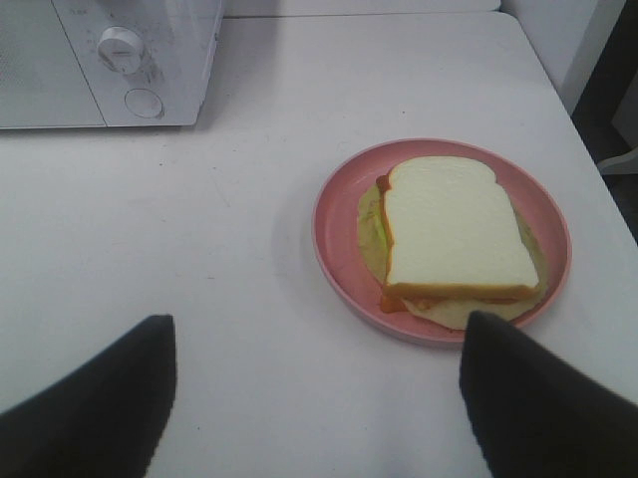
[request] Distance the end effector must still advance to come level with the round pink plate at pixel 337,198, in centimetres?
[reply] 31.6 cm
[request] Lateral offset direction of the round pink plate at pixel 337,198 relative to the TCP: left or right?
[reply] Right
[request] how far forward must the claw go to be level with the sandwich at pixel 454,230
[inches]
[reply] 9.4 in
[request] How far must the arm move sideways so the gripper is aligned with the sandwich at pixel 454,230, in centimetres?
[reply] Right: 10.5 cm
